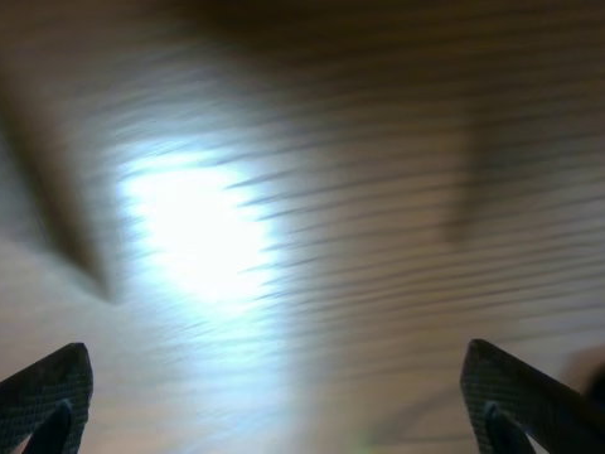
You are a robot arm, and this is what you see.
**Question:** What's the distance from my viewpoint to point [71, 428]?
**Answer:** 0.083 m or so.

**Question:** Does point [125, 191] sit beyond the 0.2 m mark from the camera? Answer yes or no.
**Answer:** No.

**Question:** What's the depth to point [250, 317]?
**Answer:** 0.118 m or so.

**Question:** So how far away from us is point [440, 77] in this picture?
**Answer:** Depth: 0.087 m.

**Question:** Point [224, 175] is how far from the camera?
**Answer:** It's 0.091 m away.

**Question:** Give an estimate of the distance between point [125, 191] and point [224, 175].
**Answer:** It's about 0.022 m.

